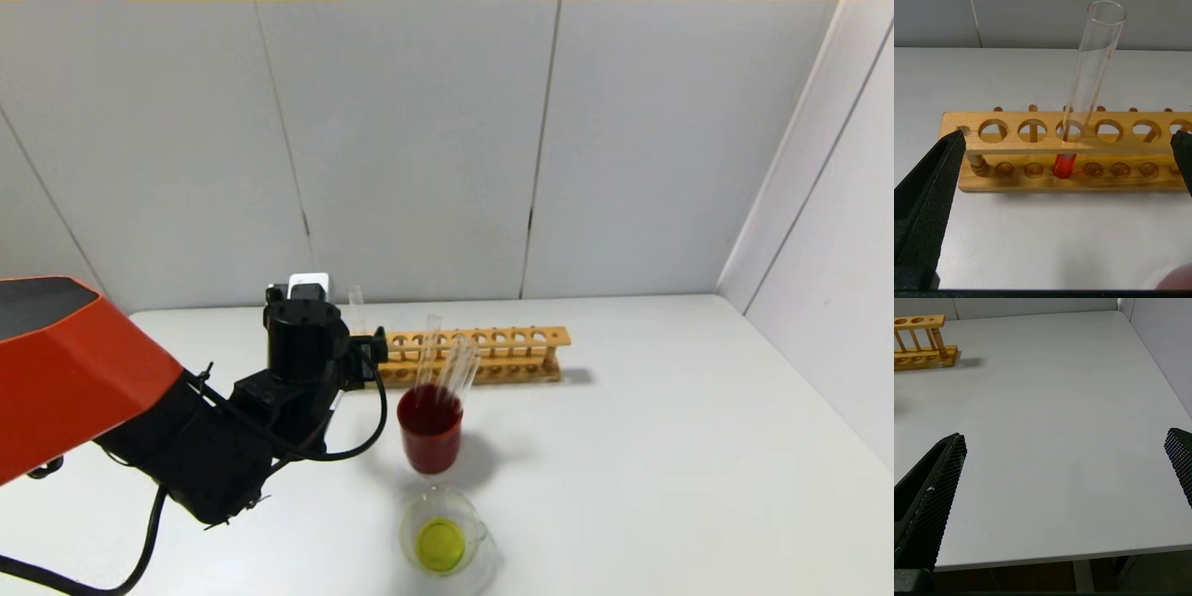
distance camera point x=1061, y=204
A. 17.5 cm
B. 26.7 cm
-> B. 26.7 cm
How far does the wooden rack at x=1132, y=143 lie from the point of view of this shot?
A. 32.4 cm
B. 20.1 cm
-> B. 20.1 cm
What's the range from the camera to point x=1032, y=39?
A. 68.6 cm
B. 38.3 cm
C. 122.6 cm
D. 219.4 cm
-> B. 38.3 cm
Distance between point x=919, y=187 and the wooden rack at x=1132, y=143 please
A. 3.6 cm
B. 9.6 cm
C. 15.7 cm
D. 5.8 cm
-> C. 15.7 cm
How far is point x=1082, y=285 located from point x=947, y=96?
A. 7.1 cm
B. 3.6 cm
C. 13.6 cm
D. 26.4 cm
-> D. 26.4 cm
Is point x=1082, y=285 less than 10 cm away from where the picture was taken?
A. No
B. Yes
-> A. No
